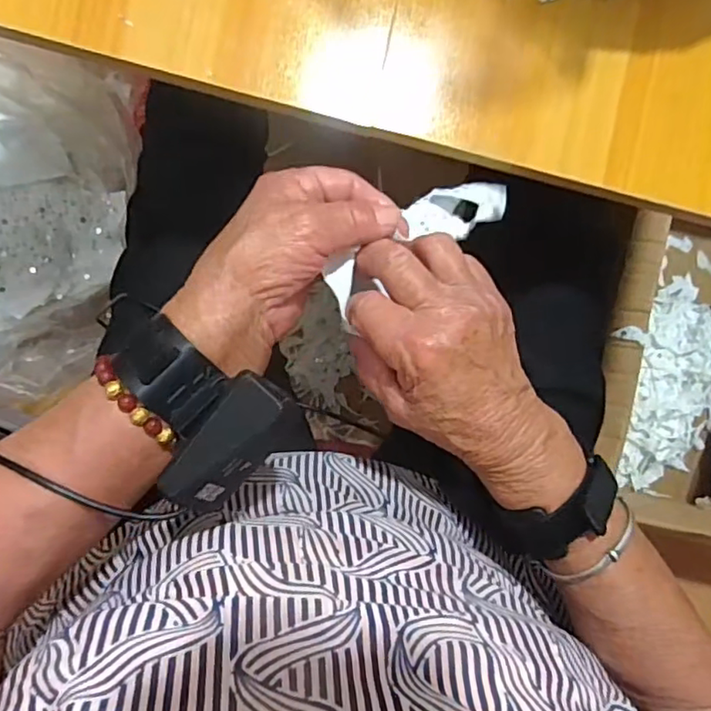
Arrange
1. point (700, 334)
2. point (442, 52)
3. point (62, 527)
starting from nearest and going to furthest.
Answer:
point (62, 527) → point (442, 52) → point (700, 334)

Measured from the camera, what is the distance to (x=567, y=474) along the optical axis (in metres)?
0.31

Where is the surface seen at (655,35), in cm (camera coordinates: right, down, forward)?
(17.5, -18.4, 35.3)

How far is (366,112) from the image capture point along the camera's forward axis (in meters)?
0.34

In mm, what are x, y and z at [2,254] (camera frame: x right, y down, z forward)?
(-354, -99, 623)

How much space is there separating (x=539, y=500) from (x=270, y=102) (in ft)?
0.85

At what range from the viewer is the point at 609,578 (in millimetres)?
312

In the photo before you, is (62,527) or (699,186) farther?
(699,186)

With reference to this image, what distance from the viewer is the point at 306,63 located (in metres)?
0.34

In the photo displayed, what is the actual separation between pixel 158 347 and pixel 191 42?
17.2 centimetres

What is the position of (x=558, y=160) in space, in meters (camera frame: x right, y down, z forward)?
(0.118, -0.111, 0.347)

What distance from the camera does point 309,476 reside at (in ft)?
1.22

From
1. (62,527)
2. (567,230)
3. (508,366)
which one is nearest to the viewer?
(62,527)

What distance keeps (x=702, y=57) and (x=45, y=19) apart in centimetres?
36.2

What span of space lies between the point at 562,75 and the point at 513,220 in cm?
12.9

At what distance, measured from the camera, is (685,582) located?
0.90m

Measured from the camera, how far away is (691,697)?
29.7cm

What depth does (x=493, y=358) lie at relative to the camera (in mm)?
301

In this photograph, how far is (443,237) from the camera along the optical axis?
31.6 cm

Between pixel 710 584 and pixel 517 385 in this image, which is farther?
pixel 710 584

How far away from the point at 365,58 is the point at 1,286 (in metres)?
0.49

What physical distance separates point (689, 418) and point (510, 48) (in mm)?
669

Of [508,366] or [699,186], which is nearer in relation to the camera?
[508,366]
